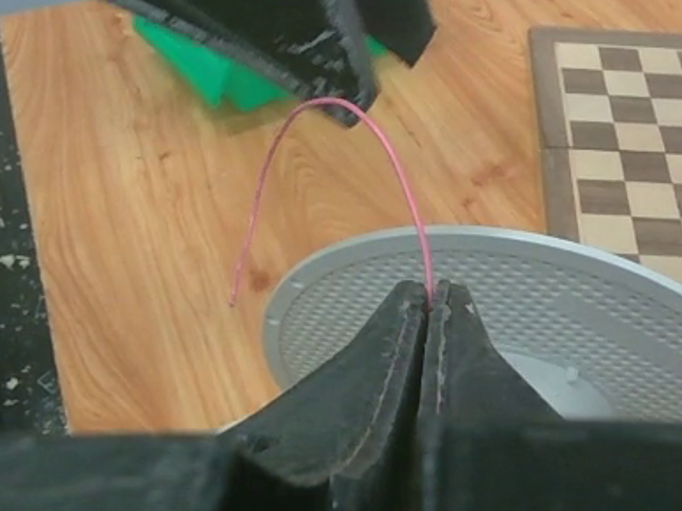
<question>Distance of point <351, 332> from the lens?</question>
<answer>10.4 inches from the camera.</answer>
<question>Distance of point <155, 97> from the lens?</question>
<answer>22.5 inches from the camera.</answer>
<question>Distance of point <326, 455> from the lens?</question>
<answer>2.8 inches from the camera.</answer>
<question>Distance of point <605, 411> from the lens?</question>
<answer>9.7 inches from the camera.</answer>
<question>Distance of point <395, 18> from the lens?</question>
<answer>8.9 inches from the camera.</answer>
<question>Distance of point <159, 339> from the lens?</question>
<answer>17.2 inches from the camera.</answer>
